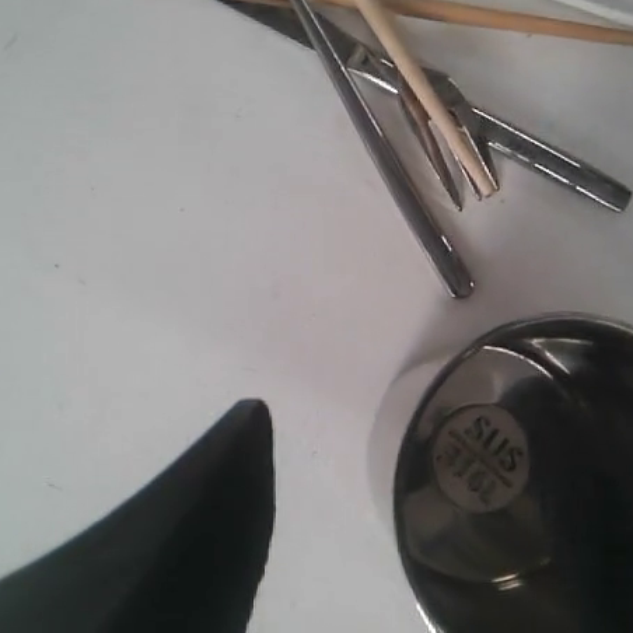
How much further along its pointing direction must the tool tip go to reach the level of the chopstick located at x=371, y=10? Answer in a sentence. Looking down the gripper's axis, the fingertips are behind the chopstick located at x=371, y=10 by 150 millimetres.
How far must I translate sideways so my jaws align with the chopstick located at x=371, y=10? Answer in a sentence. The left-right offset of the chopstick located at x=371, y=10 with respect to the end effector is 12 millimetres to the left.
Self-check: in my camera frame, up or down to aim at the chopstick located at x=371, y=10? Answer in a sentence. To face the chopstick located at x=371, y=10 head-on, the arm should shift in its camera frame up.
